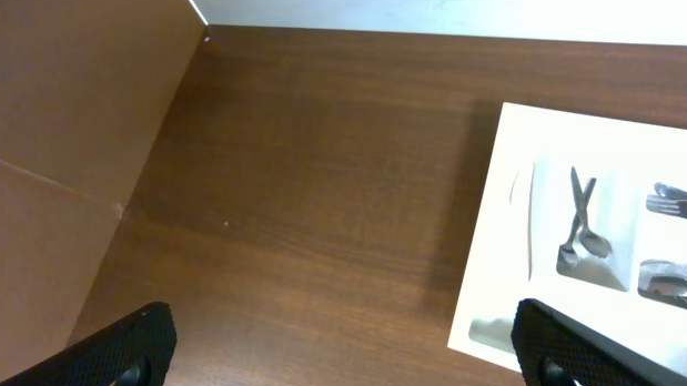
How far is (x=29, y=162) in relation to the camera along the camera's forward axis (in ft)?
1.57

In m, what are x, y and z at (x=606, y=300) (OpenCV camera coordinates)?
(0.299, 0.122, 0.402)

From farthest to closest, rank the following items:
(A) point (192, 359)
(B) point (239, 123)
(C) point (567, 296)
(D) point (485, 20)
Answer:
1. (B) point (239, 123)
2. (D) point (485, 20)
3. (A) point (192, 359)
4. (C) point (567, 296)

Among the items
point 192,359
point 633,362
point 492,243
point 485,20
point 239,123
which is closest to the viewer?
point 633,362

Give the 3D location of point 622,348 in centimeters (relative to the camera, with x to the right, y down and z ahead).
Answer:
(5.2, 2.9, 6.6)

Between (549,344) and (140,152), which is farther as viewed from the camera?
(140,152)

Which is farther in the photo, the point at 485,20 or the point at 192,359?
the point at 485,20

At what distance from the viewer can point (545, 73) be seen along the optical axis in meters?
0.56

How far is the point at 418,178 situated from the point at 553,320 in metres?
0.47

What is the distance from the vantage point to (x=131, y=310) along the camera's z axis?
569 millimetres

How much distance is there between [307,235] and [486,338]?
27.8 centimetres

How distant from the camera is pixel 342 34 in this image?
670 millimetres

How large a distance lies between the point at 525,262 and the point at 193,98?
2.089ft

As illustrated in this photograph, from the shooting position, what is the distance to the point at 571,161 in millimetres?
497

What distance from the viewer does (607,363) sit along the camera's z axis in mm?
63

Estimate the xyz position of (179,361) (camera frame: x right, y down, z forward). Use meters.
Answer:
(-0.239, 0.245, 0.524)

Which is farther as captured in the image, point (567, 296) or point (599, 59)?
point (599, 59)

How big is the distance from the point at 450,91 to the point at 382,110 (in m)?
0.11

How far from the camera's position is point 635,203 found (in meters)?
0.43

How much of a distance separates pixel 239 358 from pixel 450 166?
16.17 inches

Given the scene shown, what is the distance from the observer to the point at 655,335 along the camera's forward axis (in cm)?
40.3

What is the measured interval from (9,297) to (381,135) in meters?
0.57

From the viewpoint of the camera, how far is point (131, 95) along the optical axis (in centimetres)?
61.2
